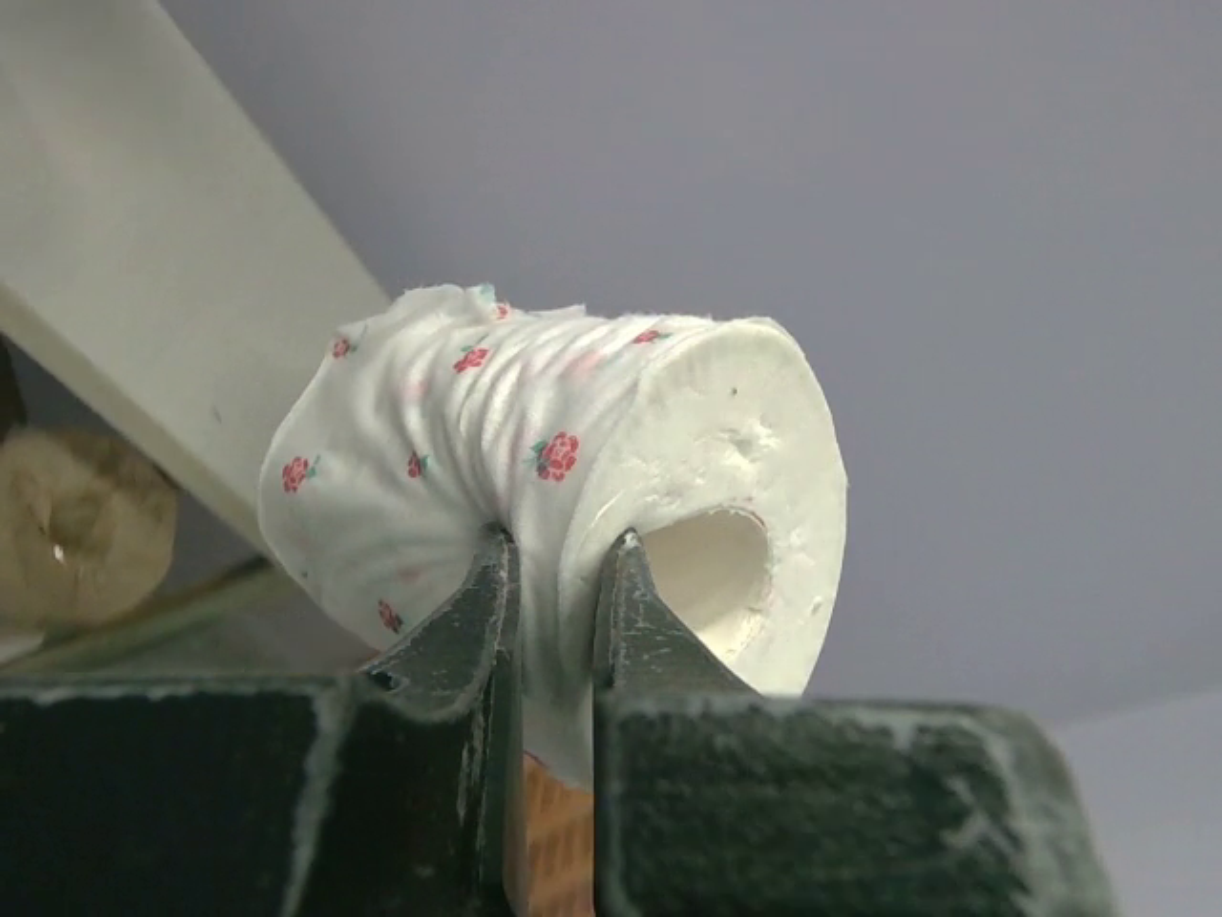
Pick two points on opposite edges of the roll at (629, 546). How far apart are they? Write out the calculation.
True size: about 14.9 cm
Endpoints: (259, 502), (839, 571)
Size in the image = sqrt((839 - 259)^2 + (571 - 502)^2) = 584 px
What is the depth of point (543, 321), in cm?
15.9
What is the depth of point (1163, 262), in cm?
46.5
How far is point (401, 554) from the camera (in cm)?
15.9
